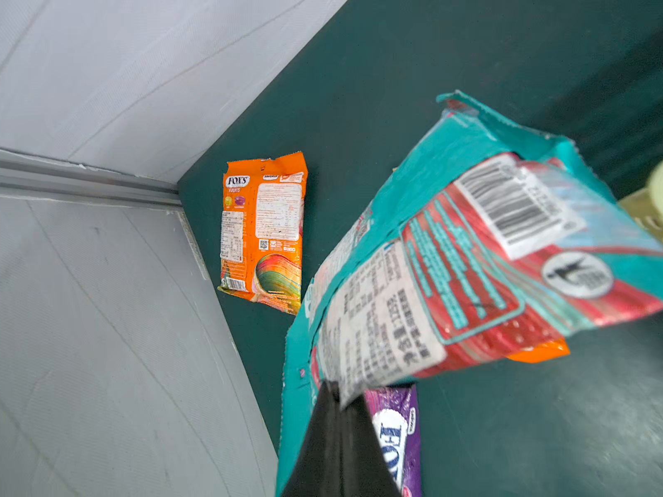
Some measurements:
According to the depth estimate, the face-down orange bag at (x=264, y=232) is 335 mm from the camera.
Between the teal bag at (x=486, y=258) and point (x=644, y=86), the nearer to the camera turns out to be the teal bag at (x=486, y=258).
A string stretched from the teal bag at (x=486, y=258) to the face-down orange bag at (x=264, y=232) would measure 297 mm.
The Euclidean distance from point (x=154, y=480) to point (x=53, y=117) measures 343 mm.
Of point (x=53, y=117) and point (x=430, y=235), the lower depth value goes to point (x=430, y=235).
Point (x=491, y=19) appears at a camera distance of 238 mm.
